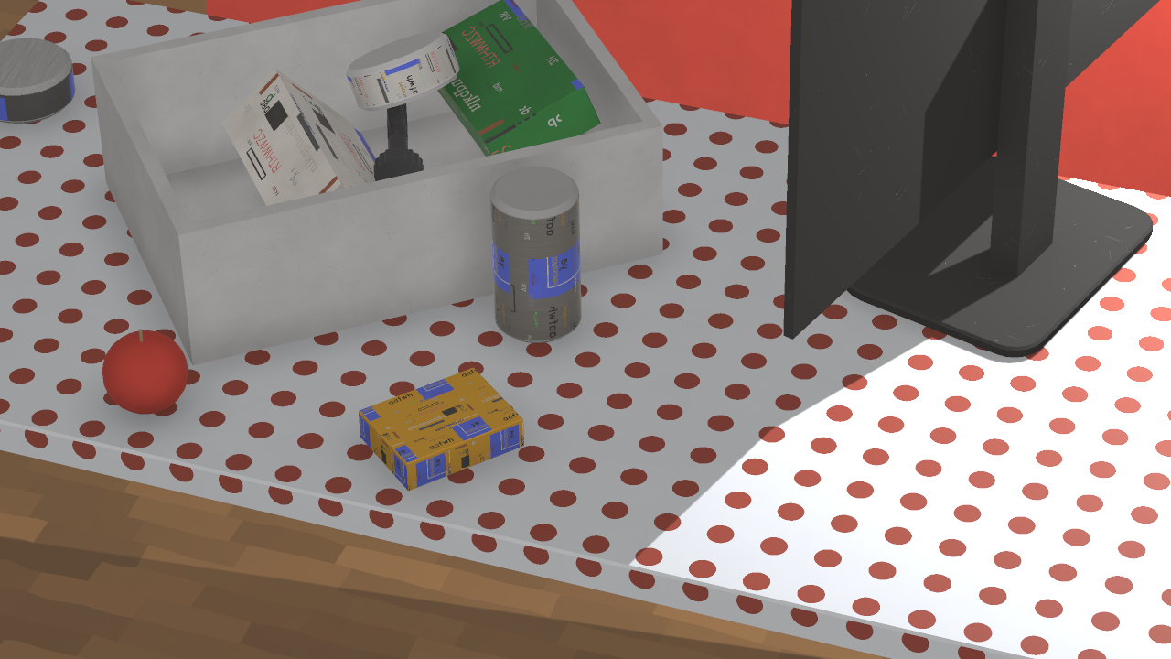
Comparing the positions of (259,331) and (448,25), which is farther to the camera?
(448,25)

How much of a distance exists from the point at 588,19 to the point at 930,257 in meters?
0.658

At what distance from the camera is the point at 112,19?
9.604 feet

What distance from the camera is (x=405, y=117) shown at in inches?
103.87

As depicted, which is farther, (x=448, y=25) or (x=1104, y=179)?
(x=1104, y=179)

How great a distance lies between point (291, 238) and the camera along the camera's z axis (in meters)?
2.500

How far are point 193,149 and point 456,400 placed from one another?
0.404 metres

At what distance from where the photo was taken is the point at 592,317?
2575 mm

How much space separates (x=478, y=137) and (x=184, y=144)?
0.850ft

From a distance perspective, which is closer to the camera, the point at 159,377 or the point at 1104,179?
the point at 159,377

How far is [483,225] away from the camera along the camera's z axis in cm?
255.9

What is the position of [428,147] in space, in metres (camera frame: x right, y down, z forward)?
(-0.128, -0.148, 2.757)

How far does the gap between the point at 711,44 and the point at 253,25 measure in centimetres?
58.5

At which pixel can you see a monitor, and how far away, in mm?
[920,135], 2417 mm

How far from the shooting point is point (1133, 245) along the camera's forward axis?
2.621 metres

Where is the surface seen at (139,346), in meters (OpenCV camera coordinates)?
(-0.325, 0.012, 2.459)

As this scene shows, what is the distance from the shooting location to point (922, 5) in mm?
2345

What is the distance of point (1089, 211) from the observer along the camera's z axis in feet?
8.720

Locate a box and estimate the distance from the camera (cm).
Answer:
(513, 83), 263.5 cm
